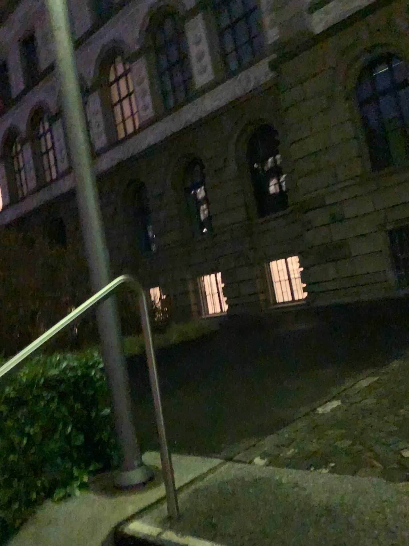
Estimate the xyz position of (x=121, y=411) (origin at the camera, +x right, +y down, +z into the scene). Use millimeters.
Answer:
(-423, 743, 2336)

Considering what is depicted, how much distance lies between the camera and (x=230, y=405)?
3.59 m

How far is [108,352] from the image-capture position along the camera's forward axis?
2.30 m

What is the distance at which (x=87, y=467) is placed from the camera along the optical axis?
8.10 ft

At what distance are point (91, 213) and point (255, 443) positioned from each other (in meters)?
1.54

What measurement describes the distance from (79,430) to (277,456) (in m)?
1.07

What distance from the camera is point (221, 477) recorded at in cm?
214

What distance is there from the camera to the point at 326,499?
1.75 metres

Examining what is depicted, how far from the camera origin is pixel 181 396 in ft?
14.2

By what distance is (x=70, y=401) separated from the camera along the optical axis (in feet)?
8.22

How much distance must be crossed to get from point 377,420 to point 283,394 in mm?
1127

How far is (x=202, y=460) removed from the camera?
7.92 ft

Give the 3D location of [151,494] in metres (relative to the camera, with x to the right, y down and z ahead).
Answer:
(-0.24, 1.05, 2.09)

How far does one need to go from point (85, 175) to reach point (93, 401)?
1258 mm

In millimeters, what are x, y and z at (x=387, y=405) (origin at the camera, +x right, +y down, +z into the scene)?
(1101, 824, 2711)

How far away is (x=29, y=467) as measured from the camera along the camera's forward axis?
225 cm
